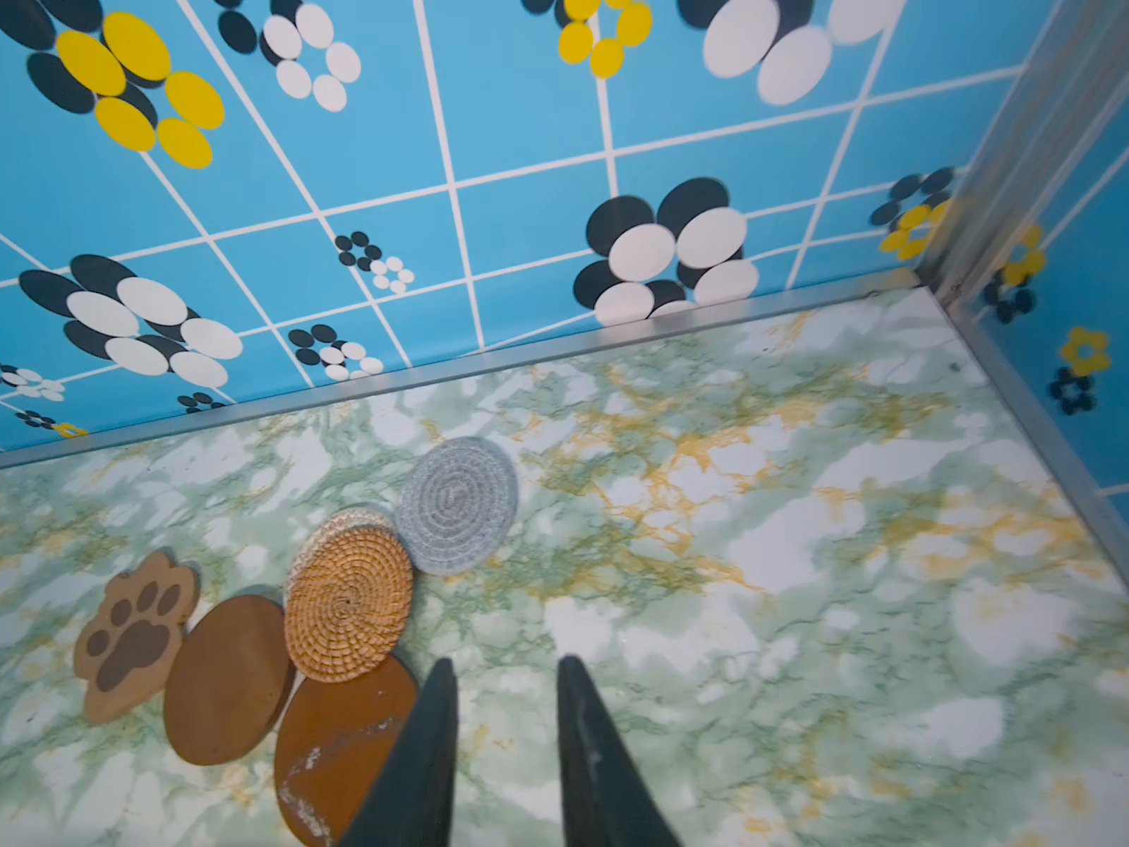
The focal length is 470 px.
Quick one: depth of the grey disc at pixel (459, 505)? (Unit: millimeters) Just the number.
390

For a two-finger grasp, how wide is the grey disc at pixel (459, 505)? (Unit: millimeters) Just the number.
110

